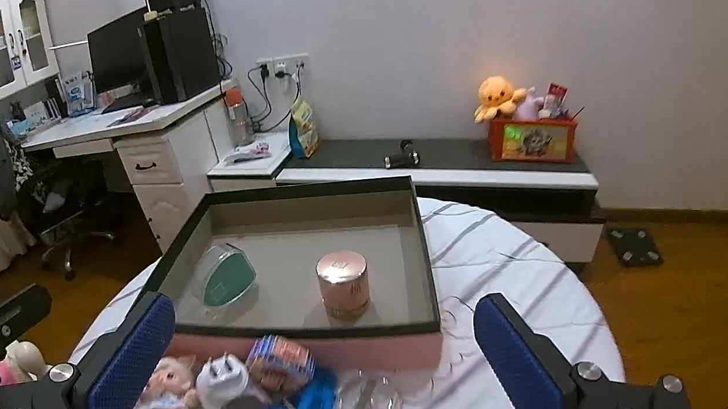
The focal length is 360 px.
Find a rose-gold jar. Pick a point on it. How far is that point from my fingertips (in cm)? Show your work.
Where the fingertips would meet: at (324, 293), depth ≈ 12.9 cm
Rose-gold jar: at (342, 283), depth ≈ 29.8 cm
Forward = object depth − fingertip depth = 29.8 − 12.9 = 16.9 cm
Right of the fingertips ≈ 1.7 cm
Down from the fingertips ≈ 3.9 cm
Distance = √(forward² + right² + down²) = √(16.9² + 1.7² + 3.9²) = 17.4 cm
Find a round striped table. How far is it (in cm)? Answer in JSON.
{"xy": [533, 291], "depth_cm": 30.3}
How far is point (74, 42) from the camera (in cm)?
174.9
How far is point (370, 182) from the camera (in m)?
0.446
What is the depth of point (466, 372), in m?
0.251
